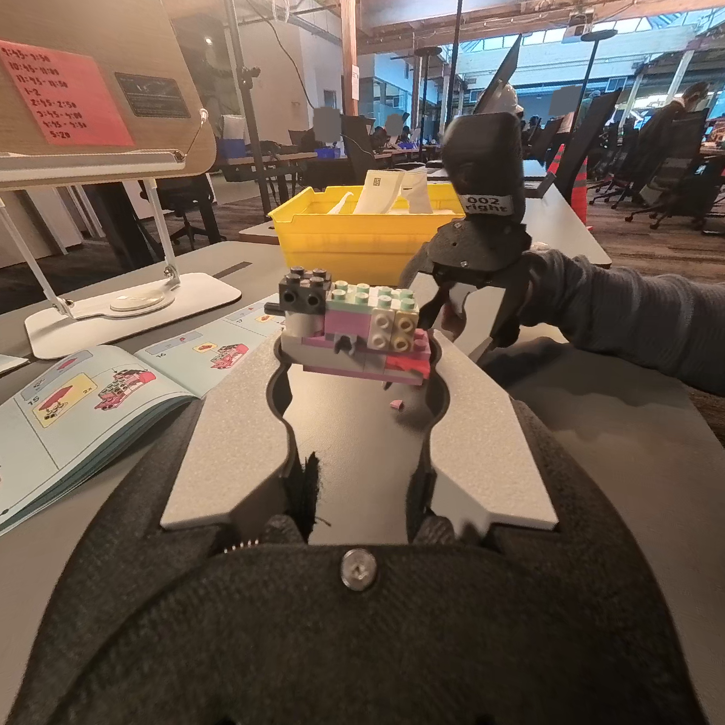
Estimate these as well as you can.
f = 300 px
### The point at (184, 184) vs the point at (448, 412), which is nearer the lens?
The point at (448, 412).

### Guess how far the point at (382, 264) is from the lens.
429 millimeters.

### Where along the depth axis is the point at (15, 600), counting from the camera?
143 millimeters.

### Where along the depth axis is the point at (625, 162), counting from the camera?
3982 millimeters.

